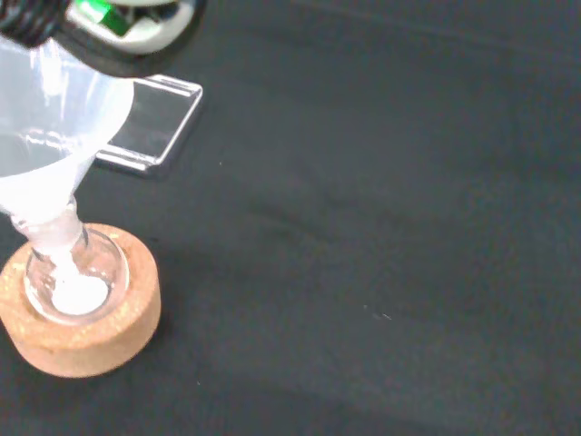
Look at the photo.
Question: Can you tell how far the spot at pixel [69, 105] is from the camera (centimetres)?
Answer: The spot at pixel [69, 105] sits about 22 centimetres away.

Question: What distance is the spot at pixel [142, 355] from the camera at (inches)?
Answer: About 12 inches.

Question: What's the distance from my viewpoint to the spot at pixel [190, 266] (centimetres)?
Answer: About 34 centimetres from the camera.

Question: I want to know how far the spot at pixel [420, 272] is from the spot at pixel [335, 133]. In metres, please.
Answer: They're about 0.14 metres apart.

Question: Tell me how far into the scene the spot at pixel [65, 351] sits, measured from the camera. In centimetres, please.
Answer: Maybe 27 centimetres.

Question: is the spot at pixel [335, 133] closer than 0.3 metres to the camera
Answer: No.

